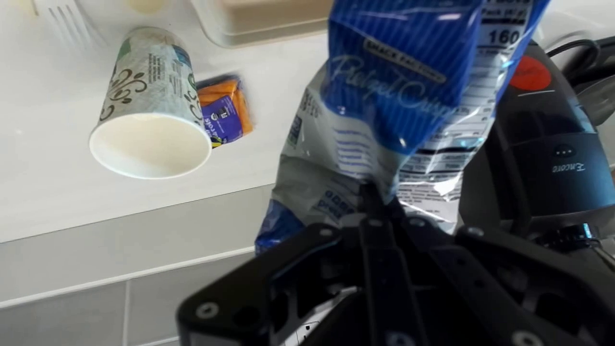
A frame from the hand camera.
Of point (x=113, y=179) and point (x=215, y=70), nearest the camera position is point (x=215, y=70).
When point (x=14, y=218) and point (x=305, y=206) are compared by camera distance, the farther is point (x=14, y=218).
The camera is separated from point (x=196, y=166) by 316 millimetres.
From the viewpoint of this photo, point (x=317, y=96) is 142 millimetres away.
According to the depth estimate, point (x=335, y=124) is 140 millimetres from the camera.
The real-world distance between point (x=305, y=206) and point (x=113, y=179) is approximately 435 millimetres.
